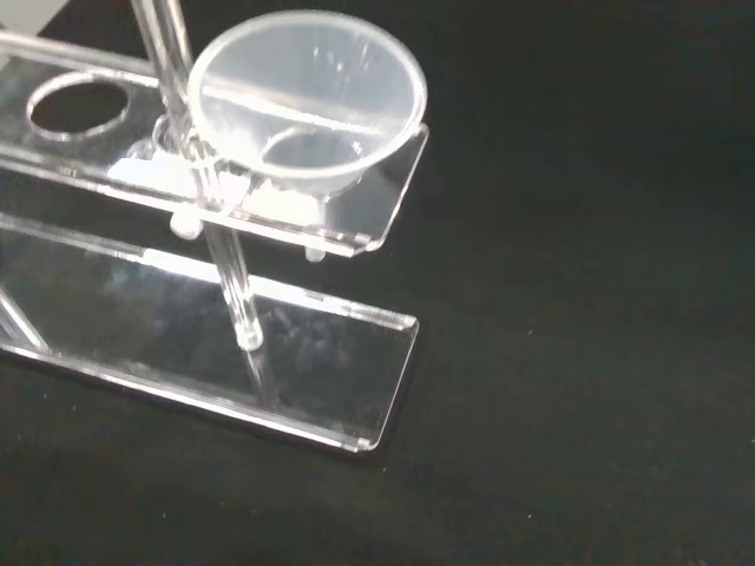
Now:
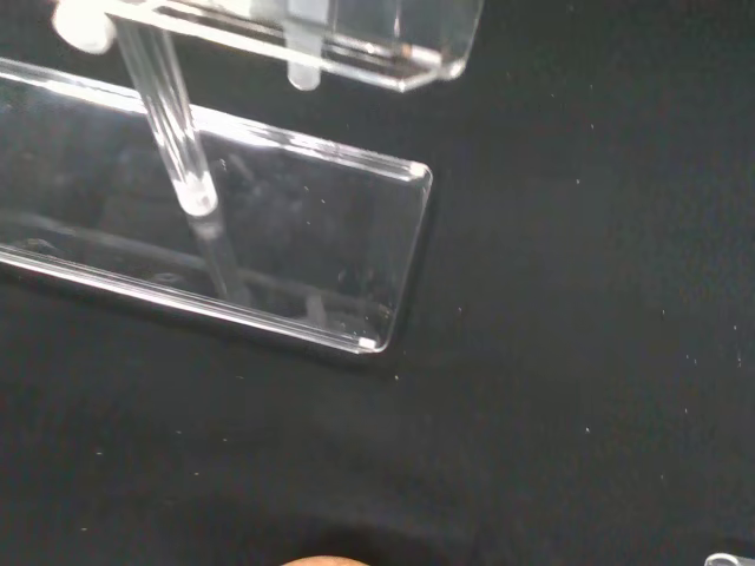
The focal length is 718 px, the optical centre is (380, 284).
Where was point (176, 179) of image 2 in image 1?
[236, 324]
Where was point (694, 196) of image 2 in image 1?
[618, 345]
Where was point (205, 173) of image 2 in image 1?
[255, 320]
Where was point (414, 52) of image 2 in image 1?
[357, 236]
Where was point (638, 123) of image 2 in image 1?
[578, 291]
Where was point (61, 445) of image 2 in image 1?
[139, 507]
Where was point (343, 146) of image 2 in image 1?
[356, 304]
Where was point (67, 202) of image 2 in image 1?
[161, 340]
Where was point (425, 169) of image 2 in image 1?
[414, 320]
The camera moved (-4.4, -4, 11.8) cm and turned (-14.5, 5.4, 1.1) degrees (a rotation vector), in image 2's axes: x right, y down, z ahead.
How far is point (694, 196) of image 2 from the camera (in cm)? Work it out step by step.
Same point in image 1: (618, 345)
Lens distortion: small
Corrected for the turn = (618, 345) rotated by (14.5, -5.4, -1.1) degrees = (546, 159)
Disparity in x = 546 − 694 = -148 px
Pixels from centre = 546 − 380 = 166 px
Depth = (focal length × move right − pixels from centre × move ahead) / disparity = (718 × (-4.4) − 166 × 11.8) / (-148) = (-3159.2 − 1958.8) / (-148) = -5118 / (-148) = 34.6 cm
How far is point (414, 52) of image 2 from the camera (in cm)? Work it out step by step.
Same point in image 1: (357, 236)
Lens distortion: small
Corrected for the turn = (357, 236) rotated by (14.5, -5.4, -1.1) degrees = (283, 46)
Disparity in x = 283 − 414 = -131 px
Pixels from centre = 283 − 380 = -97 px
Depth = (focal length × move right − pixels from centre × move ahead) / disparity = (718 × (-4.4) − (-97) × 11.8) / (-131) = (-3159.2 − (-1144.6)) / (-131) = -2014.6 / (-131) = 15.4 cm
